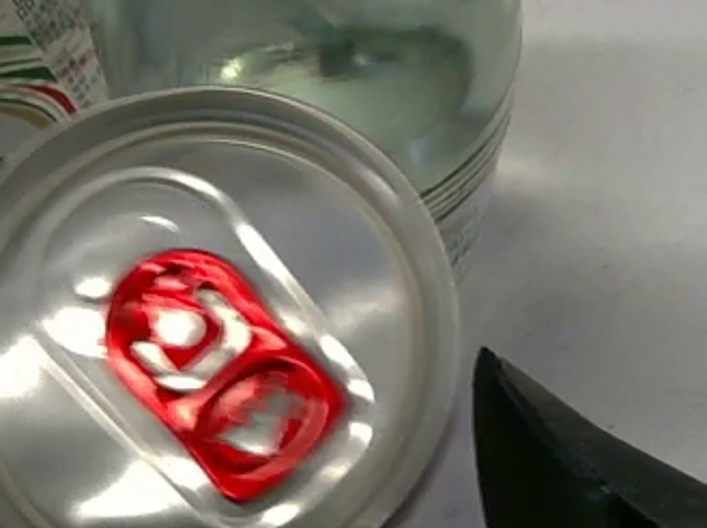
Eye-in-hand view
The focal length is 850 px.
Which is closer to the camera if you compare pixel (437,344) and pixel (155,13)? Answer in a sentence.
Pixel (437,344) is nearer.
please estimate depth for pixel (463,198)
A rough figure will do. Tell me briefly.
About 0.14 metres.
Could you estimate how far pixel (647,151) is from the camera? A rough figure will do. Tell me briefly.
Approximately 0.23 metres.
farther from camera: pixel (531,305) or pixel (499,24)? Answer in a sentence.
Pixel (531,305) is farther.
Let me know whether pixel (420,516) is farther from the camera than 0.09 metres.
yes
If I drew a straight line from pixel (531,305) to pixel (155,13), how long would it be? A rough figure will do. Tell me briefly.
Approximately 0.14 metres.
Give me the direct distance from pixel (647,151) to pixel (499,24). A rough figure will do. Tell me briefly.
Around 0.13 metres.
